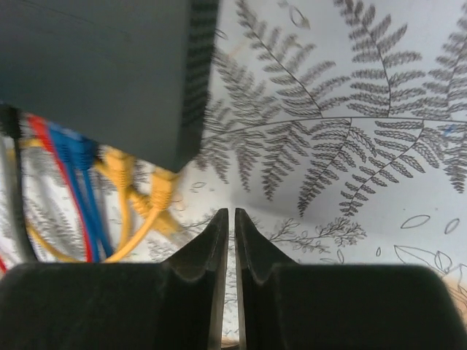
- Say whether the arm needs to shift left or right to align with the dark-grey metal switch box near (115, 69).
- That's left.
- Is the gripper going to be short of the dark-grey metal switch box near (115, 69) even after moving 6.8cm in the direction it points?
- no
